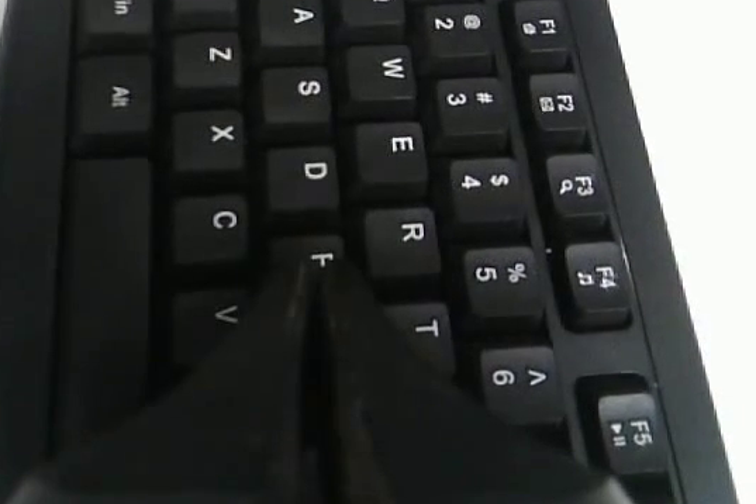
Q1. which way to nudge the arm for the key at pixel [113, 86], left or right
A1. Left

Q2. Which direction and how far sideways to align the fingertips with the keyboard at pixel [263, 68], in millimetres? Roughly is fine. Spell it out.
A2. Ten millimetres to the left

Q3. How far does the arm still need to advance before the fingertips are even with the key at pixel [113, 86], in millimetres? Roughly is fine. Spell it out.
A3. Forty-three millimetres

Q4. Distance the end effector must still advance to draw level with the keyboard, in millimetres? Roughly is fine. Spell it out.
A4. Forty-nine millimetres

